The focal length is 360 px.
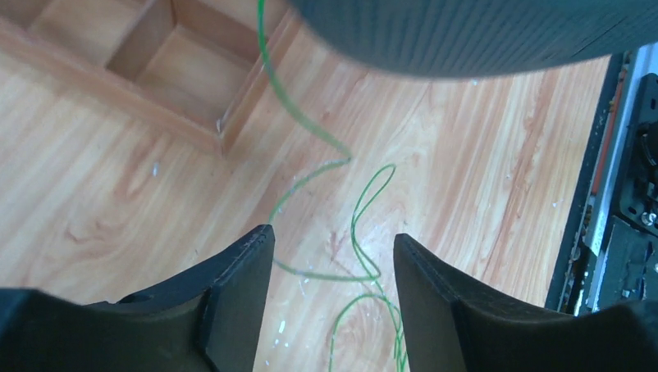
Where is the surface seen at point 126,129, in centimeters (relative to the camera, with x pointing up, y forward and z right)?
(4.3, 27.0, -15.3)

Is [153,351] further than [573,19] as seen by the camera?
No

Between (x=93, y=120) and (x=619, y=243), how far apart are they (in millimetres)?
501

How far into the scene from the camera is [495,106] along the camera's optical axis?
0.36m

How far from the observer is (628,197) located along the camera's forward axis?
367 millimetres

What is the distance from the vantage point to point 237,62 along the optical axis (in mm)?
301

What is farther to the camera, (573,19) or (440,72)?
(440,72)

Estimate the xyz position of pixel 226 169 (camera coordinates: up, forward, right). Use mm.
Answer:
(13, 281, -81)

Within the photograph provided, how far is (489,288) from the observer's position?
87mm

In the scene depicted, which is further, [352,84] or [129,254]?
[352,84]

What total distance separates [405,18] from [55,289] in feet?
0.89

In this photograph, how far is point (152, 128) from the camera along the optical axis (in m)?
0.27

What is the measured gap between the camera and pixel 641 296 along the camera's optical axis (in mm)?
343

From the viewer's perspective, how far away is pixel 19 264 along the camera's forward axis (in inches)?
9.19

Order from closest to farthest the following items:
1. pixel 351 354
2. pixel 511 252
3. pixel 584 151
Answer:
1. pixel 351 354
2. pixel 511 252
3. pixel 584 151

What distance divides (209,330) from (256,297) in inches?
1.75

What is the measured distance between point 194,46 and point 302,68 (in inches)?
3.60

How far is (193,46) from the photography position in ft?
0.97

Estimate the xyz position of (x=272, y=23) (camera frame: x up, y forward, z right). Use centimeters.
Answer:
(14.5, 31.9, -5.0)

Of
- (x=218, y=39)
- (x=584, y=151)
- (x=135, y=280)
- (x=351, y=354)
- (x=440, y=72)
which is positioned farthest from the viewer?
(x=584, y=151)

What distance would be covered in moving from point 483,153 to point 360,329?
0.20 metres

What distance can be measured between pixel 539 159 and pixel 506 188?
56mm

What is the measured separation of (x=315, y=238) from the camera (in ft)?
0.93
